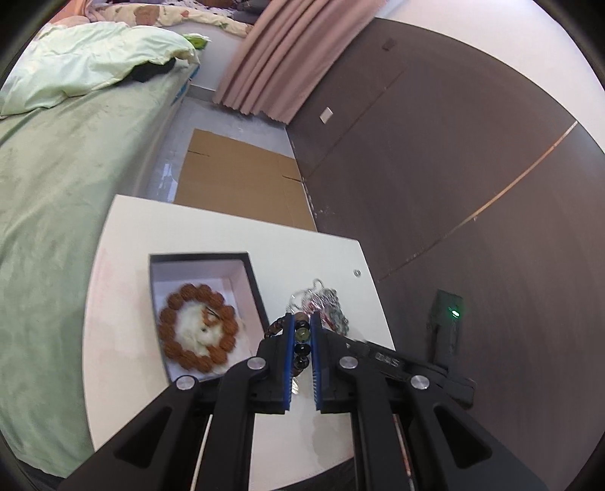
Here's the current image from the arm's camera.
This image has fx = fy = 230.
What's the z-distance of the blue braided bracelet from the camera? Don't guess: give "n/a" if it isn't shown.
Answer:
n/a
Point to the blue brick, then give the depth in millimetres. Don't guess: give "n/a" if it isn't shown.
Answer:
n/a
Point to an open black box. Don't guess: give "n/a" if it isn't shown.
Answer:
[253, 287]
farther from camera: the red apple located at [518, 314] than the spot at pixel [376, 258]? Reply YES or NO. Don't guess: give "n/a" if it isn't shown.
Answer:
n/a
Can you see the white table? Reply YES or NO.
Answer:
YES
